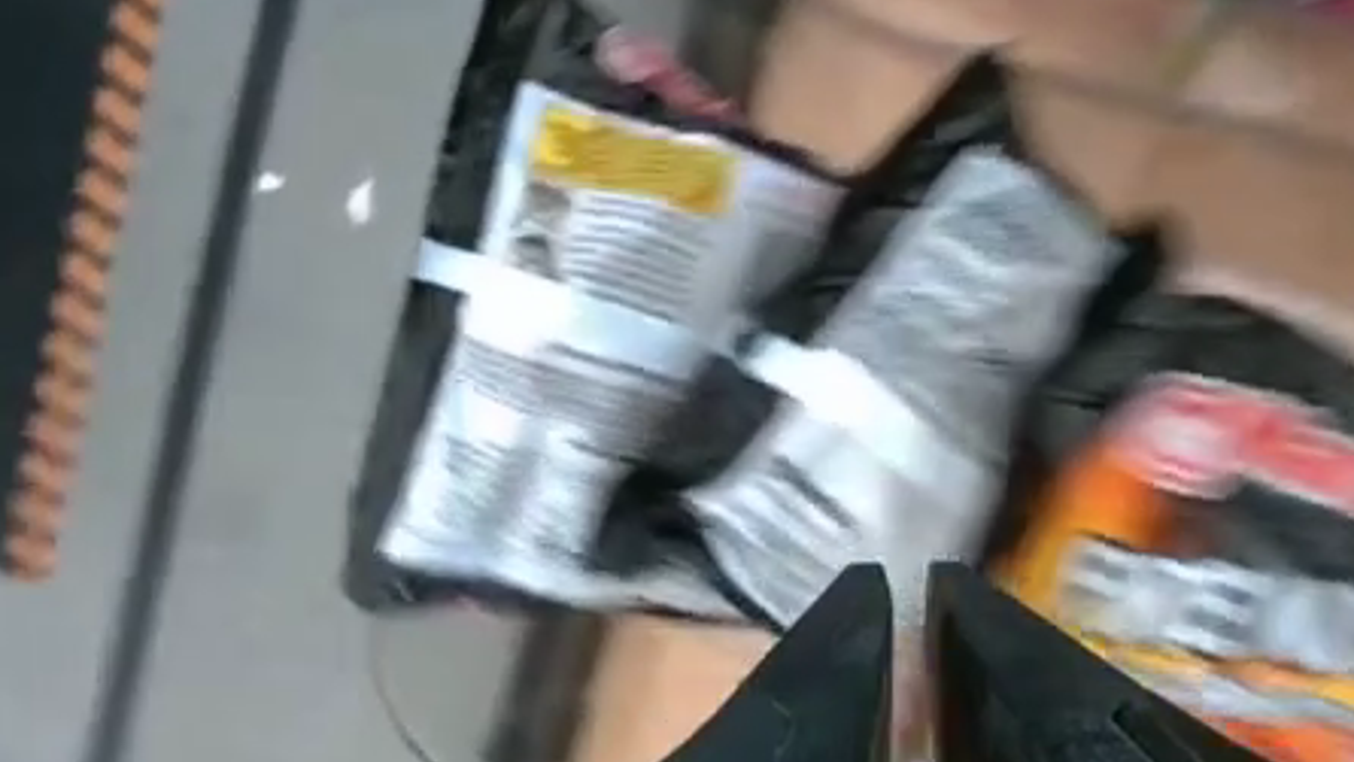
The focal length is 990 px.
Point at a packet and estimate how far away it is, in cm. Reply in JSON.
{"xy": [620, 214], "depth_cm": 18.5}
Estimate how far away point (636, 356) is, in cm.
18.9
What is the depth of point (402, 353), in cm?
18.6
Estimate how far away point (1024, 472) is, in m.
0.183
